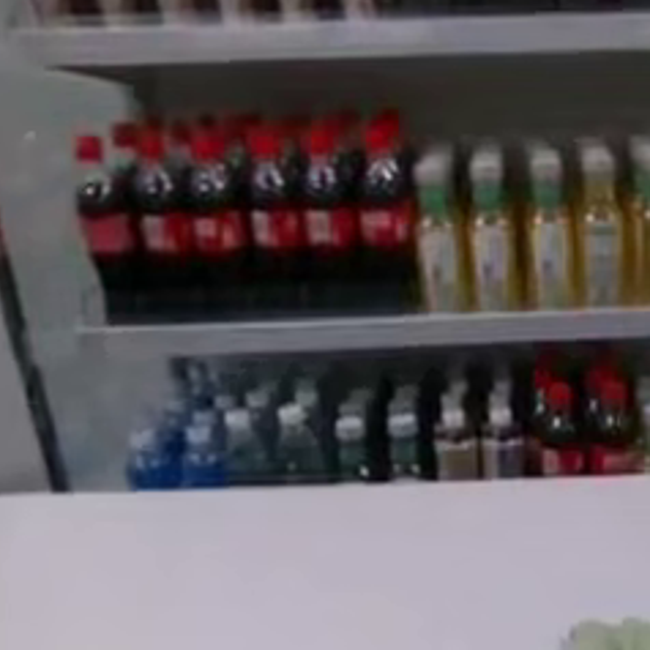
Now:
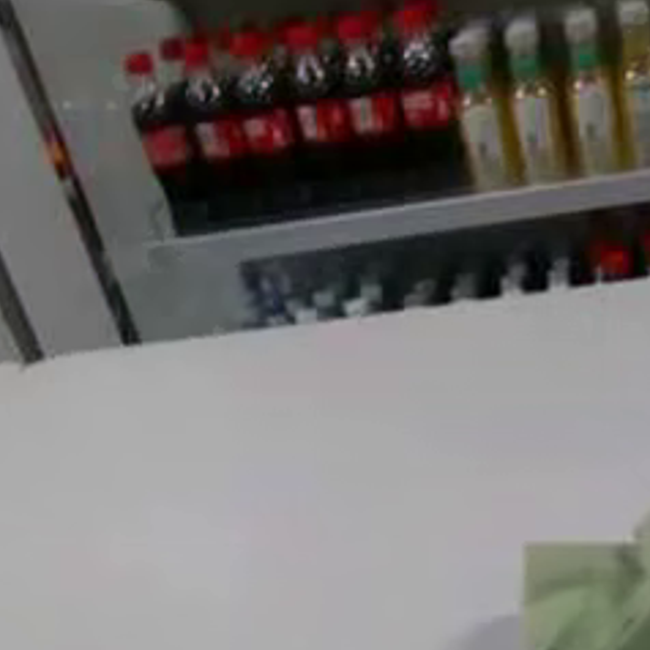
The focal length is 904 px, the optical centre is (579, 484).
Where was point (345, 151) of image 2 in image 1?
[296, 260]
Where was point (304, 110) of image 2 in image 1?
[258, 215]
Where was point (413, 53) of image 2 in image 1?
[376, 172]
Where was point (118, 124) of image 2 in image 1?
[58, 204]
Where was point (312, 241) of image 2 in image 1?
[251, 344]
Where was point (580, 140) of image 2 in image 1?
[535, 274]
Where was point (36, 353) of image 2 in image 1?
out of view
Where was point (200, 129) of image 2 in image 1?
[147, 222]
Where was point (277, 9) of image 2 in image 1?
[237, 107]
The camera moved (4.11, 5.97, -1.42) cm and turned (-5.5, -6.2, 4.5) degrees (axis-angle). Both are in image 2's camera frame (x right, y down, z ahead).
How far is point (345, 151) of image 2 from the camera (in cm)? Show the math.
Match in image 1: (296, 260)
Lens distortion: small
With the camera's turn undone = (296, 260) rotated by (5.5, 6.2, -4.5) degrees = (374, 193)
Parallax in y = 193 - 151 = 42 px
Pixels from centre = 193 - 484 = -291 px
Depth = (focal length * move down - pixels from centre * move ahead) / parallax = (904 * 5.97 - (-291) * (-1.42)) / 42 = (5396.88 - 413.22) / 42 = 4983.66 / 42 = 118.7 cm
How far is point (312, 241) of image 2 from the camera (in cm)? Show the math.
Match in image 1: (251, 344)
Lens distortion: small
With the camera's turn undone = (251, 344) rotated by (5.5, 6.2, -4.5) degrees = (340, 282)
Parallax in y = 282 - 241 = 41 px
Pixels from centre = 282 - 484 = -202 px
Depth = (focal length * move down - pixels from centre * move ahead) / parallax = (904 * 5.97 - (-202) * (-1.42)) / 41 = (5396.88 - 286.84) / 41 = 5110.04 / 41 = 124.6 cm
